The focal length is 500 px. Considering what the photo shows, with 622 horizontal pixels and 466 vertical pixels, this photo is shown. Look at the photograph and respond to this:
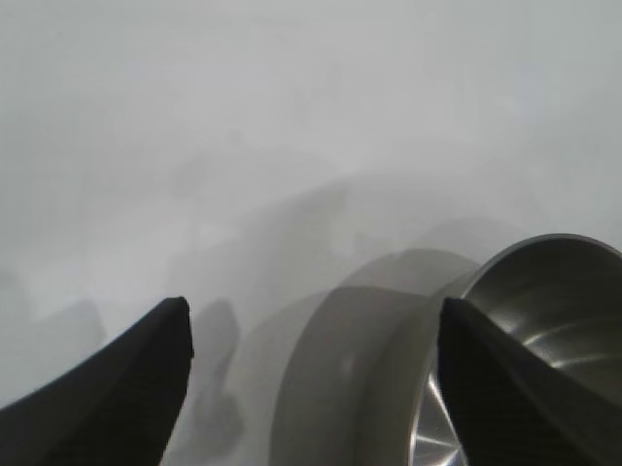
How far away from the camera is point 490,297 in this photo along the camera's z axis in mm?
278

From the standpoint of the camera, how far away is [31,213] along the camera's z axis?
0.715 feet

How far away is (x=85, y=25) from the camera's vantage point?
0.252 m

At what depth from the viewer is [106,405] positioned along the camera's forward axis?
7.6 cm

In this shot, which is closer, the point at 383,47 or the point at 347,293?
the point at 347,293

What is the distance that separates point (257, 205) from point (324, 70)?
10.7cm

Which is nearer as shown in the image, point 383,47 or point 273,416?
point 273,416

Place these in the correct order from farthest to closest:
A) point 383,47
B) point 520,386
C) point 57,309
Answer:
1. point 383,47
2. point 57,309
3. point 520,386

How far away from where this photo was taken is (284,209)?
0.921 feet

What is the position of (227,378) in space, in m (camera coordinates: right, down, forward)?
(-0.043, 0.076, 0.241)

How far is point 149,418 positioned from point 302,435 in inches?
7.07

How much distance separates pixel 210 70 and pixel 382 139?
0.118 m

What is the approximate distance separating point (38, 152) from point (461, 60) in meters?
0.303

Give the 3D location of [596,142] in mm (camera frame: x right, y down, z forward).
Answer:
(244, -68, 443)

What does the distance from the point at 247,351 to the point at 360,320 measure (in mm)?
70

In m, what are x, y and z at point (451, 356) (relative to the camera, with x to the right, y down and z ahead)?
(0.028, 0.028, 0.104)

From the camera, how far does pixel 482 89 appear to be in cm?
39.3

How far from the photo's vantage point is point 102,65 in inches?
9.86

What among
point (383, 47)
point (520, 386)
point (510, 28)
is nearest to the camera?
point (520, 386)

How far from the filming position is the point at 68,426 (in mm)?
69

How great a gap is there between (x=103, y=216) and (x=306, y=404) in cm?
13.6

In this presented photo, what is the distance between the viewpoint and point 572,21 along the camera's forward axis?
1.605ft

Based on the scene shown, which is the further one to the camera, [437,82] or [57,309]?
[437,82]
